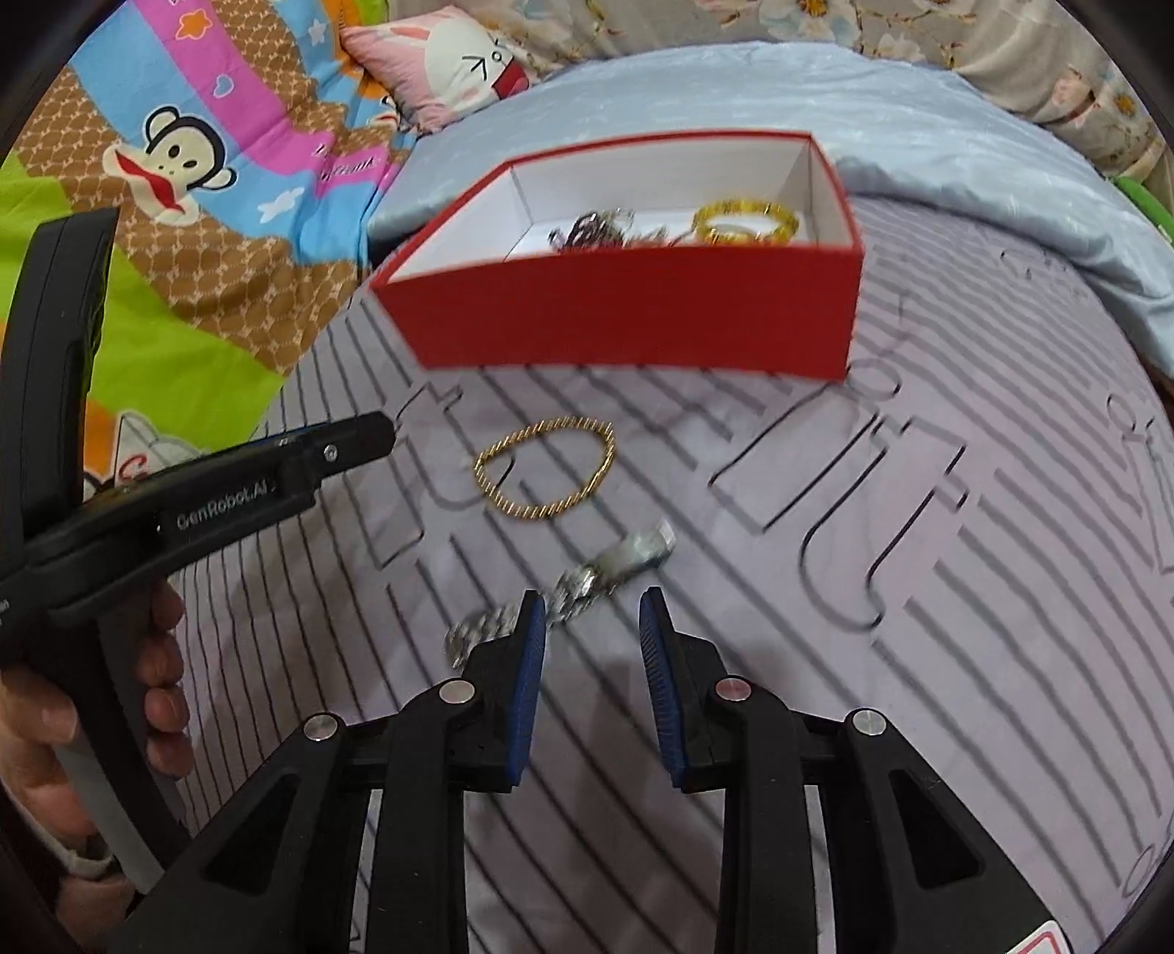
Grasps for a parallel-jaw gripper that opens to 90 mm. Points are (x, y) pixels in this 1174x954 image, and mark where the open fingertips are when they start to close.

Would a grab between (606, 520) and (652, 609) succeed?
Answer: Yes

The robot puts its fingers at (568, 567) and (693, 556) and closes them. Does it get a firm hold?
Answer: No

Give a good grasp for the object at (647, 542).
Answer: [[601, 529], [639, 607]]

